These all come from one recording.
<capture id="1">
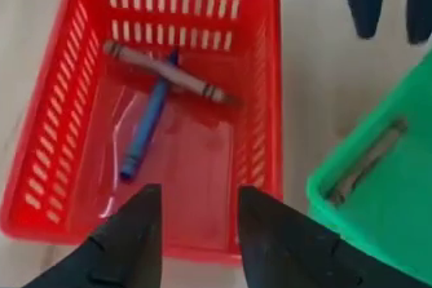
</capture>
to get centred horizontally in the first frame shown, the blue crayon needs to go right.
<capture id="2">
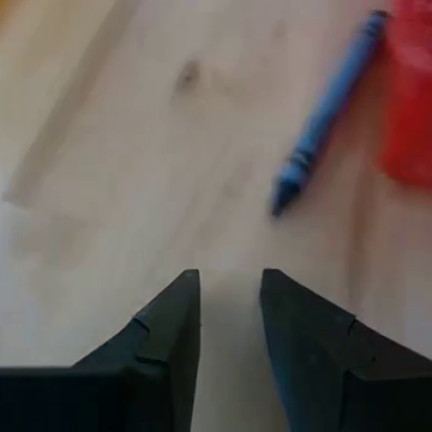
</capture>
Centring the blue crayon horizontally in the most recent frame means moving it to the left.
